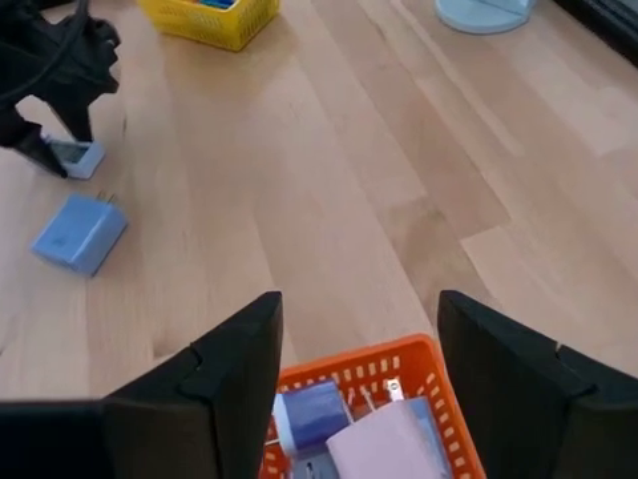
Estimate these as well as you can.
* **horizontal and vertical gripper correction for the orange tray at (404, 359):** right: 0.033 meters; down: 0.091 meters
* **lateral correction for the pale blue plug-in charger at (75, 244):** left: 0.202 meters
* **jaw tips to the orange tray forward along the gripper's axis:** 0.102 meters
* **the pale blue plug-in charger at (75, 244) ahead of fingertips along the tool axis:** 0.207 meters
